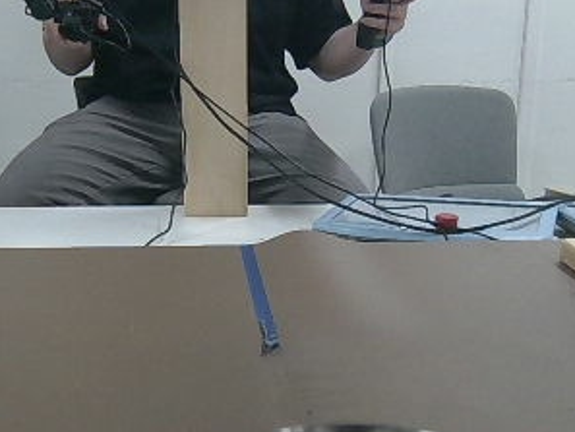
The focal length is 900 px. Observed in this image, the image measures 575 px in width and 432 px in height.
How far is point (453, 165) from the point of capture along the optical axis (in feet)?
7.54

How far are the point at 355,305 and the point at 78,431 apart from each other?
0.24 m

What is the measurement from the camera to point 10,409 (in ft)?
1.37

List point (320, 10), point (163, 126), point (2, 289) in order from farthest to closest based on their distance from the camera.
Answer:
1. point (320, 10)
2. point (163, 126)
3. point (2, 289)

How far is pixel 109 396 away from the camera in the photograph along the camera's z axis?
43.4 centimetres

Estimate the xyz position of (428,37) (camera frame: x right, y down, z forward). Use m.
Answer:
(0.406, -0.509, 2.657)

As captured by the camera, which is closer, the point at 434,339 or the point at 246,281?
the point at 434,339

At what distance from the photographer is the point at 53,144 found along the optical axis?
1.53 meters

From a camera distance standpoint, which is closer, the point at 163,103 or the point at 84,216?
the point at 84,216

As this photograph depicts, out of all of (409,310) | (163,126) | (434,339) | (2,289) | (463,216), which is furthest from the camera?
(163,126)

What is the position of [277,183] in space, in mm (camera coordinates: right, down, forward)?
(-17, -55, 1547)

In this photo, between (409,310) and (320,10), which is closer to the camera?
(409,310)

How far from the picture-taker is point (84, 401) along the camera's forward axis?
0.43 metres

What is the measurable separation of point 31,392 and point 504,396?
0.767 feet

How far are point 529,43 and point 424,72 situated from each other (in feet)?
1.04

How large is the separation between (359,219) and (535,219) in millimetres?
230

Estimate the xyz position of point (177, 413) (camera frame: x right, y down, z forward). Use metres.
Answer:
(-0.052, 0.092, 0.415)

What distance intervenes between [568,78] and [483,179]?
23.74 inches

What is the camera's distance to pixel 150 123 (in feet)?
5.33

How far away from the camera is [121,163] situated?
1.54 metres

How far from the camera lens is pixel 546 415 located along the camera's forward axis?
0.42 metres

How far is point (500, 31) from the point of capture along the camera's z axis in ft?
8.79

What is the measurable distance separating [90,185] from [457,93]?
110.8 cm
